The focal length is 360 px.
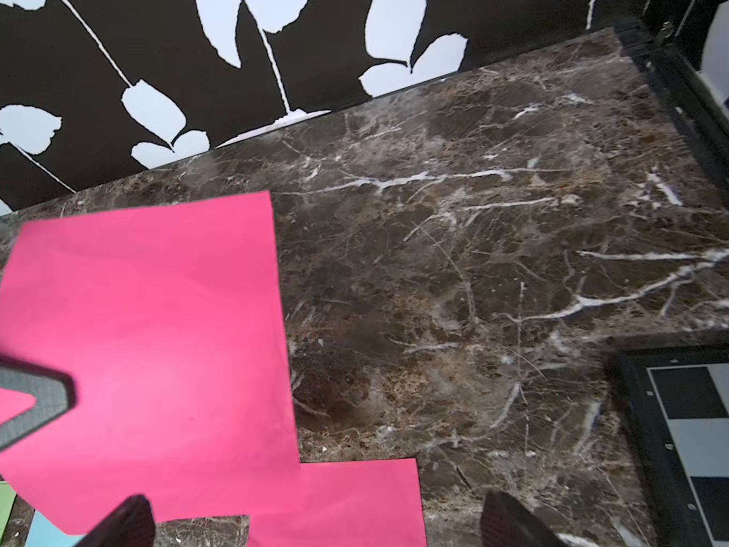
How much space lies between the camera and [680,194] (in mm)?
377

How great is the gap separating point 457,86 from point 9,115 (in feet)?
2.114

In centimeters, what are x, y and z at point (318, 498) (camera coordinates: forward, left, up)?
(29.7, 4.1, -18.1)

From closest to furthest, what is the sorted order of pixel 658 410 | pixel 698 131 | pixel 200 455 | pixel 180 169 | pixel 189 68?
pixel 200 455, pixel 658 410, pixel 698 131, pixel 189 68, pixel 180 169

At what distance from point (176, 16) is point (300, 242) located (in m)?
0.294

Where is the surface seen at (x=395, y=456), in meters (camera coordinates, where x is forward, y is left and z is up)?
(0.305, -0.025, -0.145)

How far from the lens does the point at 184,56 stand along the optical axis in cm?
46.6

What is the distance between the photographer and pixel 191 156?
0.589 metres

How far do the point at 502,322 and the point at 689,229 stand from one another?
0.563 feet

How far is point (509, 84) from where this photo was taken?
0.488 m

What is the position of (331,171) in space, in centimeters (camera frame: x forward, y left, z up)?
(47.8, 4.6, 12.2)

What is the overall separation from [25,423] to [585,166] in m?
0.487

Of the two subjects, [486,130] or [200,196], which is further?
[200,196]

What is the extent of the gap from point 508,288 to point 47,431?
35.7 centimetres

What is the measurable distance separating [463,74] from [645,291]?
32.5cm

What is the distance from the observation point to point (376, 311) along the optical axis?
14.67 inches

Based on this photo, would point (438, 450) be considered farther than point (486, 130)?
No

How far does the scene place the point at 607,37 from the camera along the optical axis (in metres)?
0.490

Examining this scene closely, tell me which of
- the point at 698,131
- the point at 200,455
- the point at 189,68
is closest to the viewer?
the point at 200,455

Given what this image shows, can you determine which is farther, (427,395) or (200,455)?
(427,395)

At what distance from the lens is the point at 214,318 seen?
0.552 feet

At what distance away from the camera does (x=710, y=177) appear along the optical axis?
15.00 inches

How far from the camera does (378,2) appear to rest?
450 millimetres
